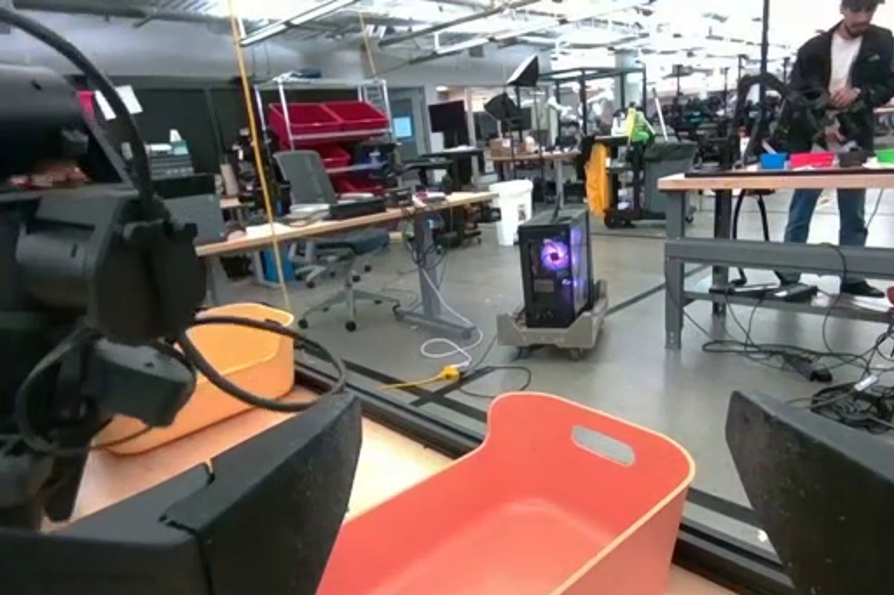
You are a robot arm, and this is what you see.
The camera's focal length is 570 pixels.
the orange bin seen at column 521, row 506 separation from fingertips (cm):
29.0
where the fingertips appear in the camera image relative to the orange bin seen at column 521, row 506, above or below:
above
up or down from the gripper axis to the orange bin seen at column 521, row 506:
down
